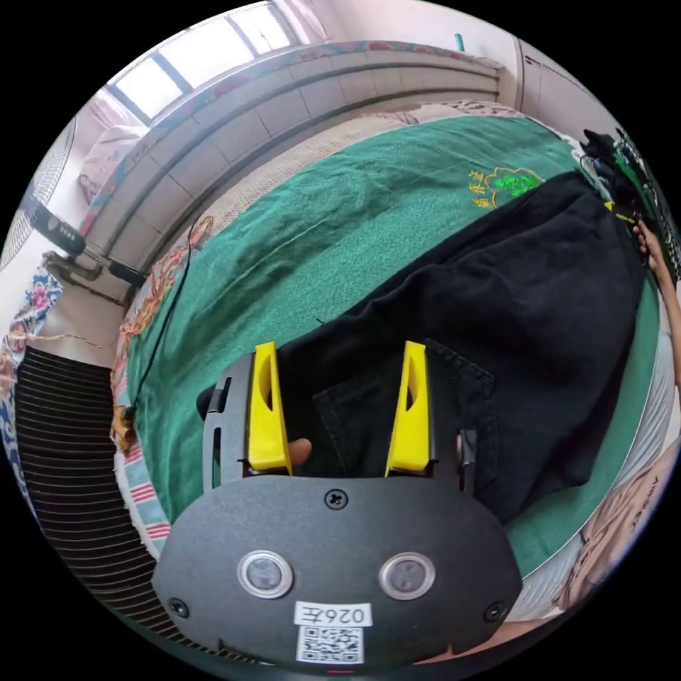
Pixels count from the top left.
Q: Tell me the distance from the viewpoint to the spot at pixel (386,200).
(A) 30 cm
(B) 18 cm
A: (A)
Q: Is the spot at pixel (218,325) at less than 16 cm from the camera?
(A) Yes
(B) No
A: (B)
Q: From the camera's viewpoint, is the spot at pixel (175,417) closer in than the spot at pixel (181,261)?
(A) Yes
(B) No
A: (A)
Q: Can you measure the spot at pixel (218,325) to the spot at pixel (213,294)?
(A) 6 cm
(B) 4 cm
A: (A)
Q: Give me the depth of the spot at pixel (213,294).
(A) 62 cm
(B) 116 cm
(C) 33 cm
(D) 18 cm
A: (C)
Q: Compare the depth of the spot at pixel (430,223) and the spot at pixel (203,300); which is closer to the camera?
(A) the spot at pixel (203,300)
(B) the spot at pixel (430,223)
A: (B)
